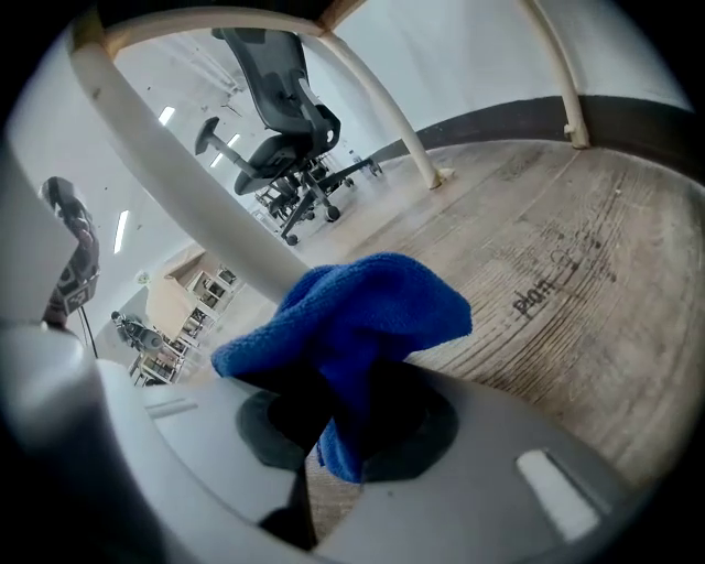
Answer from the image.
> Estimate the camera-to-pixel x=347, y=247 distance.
Roughly 38.2 centimetres.
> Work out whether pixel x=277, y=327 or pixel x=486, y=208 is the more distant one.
Pixel x=486, y=208.
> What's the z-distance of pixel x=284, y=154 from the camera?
Roughly 58.6 centimetres.
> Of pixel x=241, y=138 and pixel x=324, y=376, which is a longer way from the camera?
Pixel x=241, y=138.
